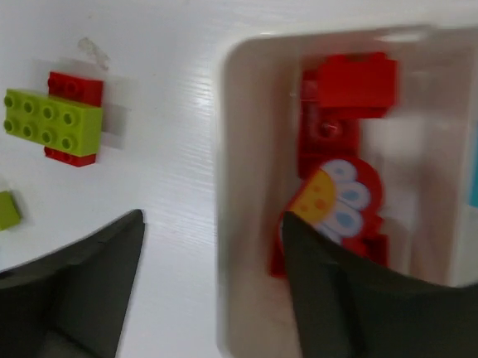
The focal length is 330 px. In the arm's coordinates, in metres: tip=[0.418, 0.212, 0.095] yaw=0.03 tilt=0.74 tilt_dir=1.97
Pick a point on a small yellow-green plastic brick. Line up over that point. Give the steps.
Small yellow-green plastic brick: at (61, 124)
Where the gripper would land: (250, 185)
Offset right in the picture ≈ -0.116 m
Offset up in the picture ≈ 0.040 m
Picture right, in the arm's axes = (cos(yaw), sin(yaw)) = (cos(0.03), sin(0.03)) = (1.000, 0.030)
Picture up, in the arm's axes = (-sin(yaw), cos(yaw)) = (-0.030, 1.000)
Move = offset right * picture right + offset up * picture up = -0.116 * (1.000, 0.030) + 0.040 * (-0.030, 1.000) = (-0.117, 0.037) m
Target = tip + move = (0.418, 0.212) + (-0.117, 0.037) = (0.301, 0.249) m
Length of the move = sqrt((-0.117)^2 + 0.037^2) = 0.123 m
Already lined up (within 0.02 m)? 0.123 >= 0.02, so no
